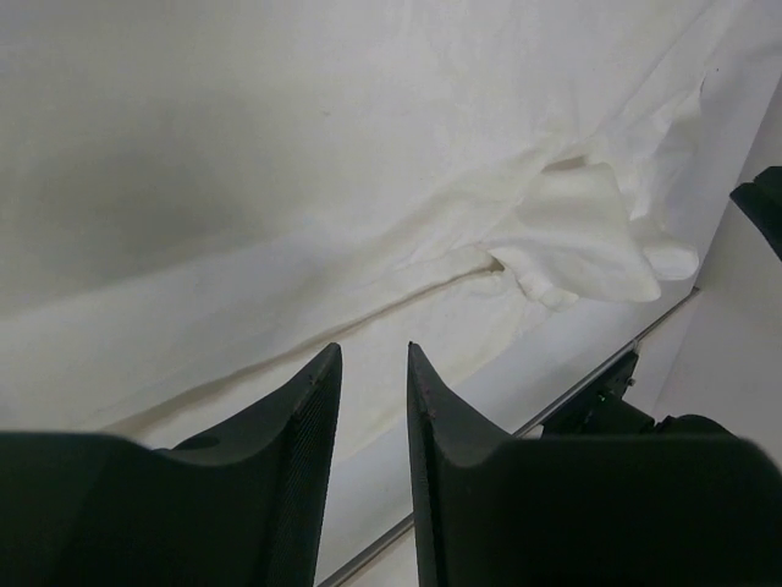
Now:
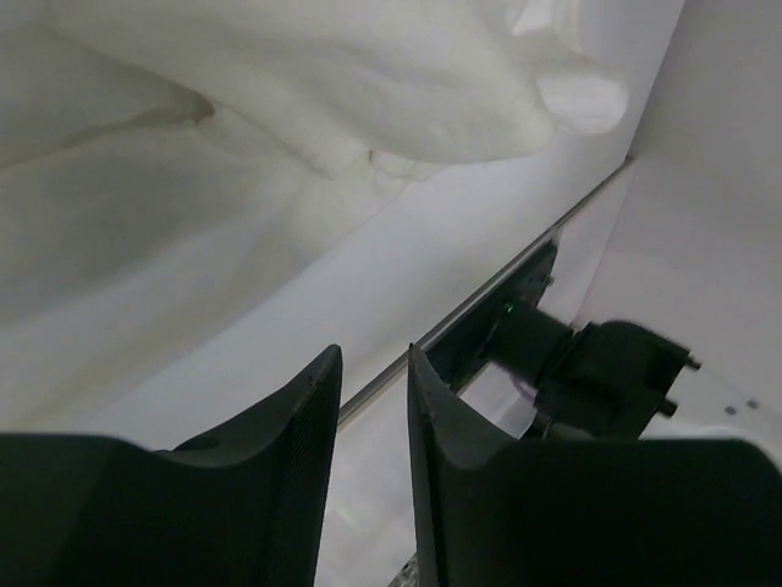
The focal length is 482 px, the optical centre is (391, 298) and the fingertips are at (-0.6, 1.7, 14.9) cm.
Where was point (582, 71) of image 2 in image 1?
[670, 244]
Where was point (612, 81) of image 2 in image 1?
[689, 250]
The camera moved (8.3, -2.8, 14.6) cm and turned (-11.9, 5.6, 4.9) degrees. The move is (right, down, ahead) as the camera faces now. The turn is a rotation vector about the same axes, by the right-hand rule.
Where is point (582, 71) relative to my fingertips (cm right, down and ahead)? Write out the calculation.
Same point in image 1: (670, 244)
Lens distortion: small
Without the rotation = (670, 244) rotated by (11.9, -5.6, -4.9) degrees = (612, 122)
Disparity in y = 122 - 71 = 51 px
Pixels from centre = 122 - 298 = -176 px
Depth = (focal length × move down - pixels from centre × move ahead) / disparity = (482 × (-2.8) - (-176) × 14.6) / 51 = (-1349.6 - (-2569.6)) / 51 = 1220 / 51 = 23.9 cm
Right of the camera ≈ 9.6 cm
Down from the camera ≈ -11.4 cm
From the fingertips = (right, down, depth) - fingertips = (9.6, -11.4, 23.9) - (-0.6, 1.7, 14.9) = (10.2, -13.1, 9.0) cm
Between the fingers? no
